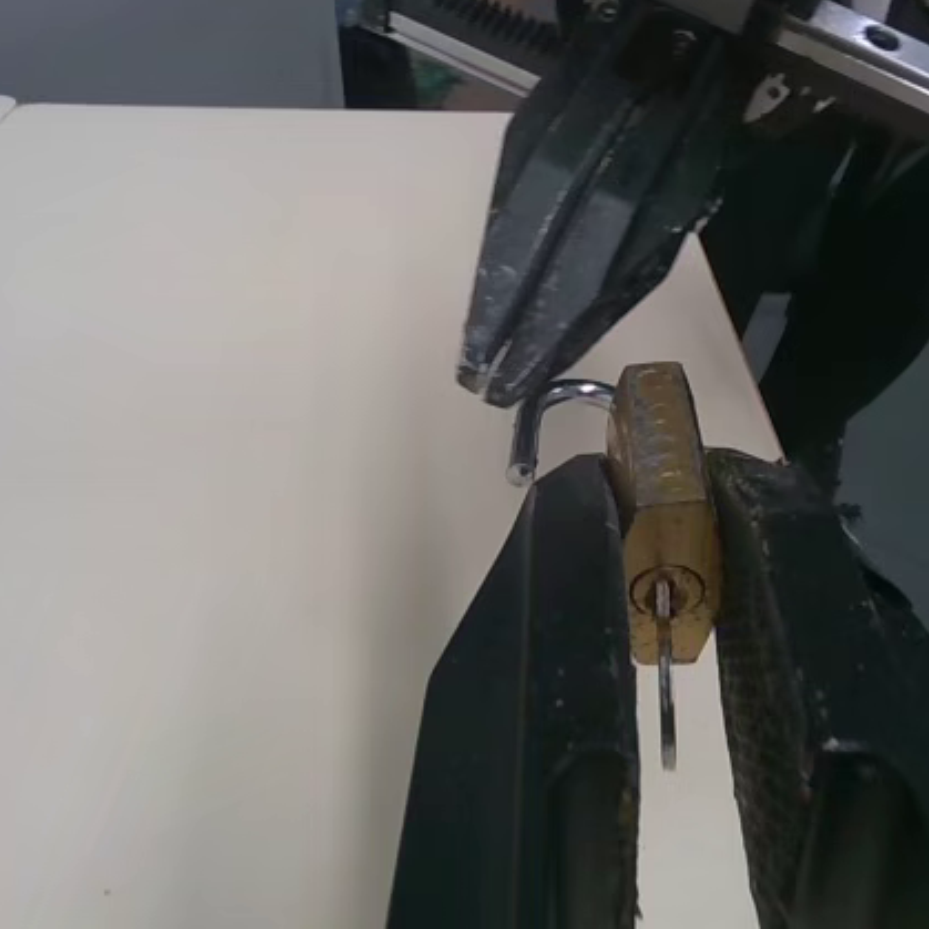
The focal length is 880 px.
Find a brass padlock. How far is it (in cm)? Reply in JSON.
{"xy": [661, 511], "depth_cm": 8.5}
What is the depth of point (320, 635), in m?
0.247
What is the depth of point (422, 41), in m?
0.160
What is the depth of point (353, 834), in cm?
20.6
